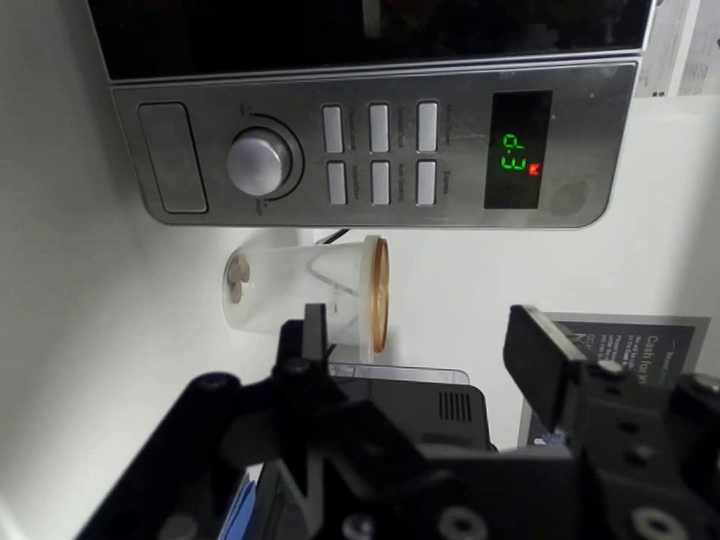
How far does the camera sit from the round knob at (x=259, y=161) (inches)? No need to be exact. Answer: Around 10 in.
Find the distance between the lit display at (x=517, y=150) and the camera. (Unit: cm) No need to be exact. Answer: I'd estimate 25 cm.
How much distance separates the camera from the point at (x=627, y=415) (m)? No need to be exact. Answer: 0.11 m, roughly.
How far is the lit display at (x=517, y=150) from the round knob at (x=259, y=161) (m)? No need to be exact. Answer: Just about 0.12 m.
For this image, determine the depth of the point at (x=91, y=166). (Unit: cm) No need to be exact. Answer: About 29 cm.
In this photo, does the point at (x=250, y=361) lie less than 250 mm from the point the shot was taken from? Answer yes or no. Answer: no
